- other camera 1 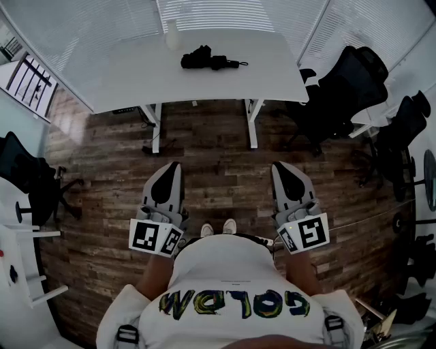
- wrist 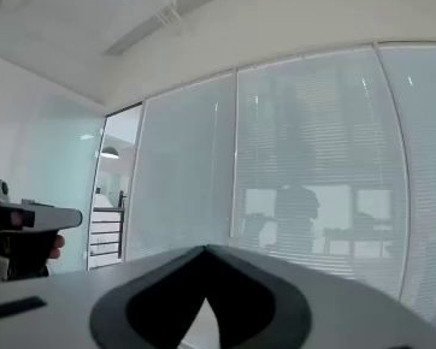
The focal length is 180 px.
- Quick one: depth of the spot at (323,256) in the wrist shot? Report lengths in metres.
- Its depth is about 0.99 metres.
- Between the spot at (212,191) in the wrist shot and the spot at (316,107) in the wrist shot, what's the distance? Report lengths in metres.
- I'd say 0.97 metres.
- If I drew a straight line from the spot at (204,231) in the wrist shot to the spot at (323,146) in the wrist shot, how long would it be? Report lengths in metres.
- ~1.05 metres
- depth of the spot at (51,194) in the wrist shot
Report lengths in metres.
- About 1.83 metres.
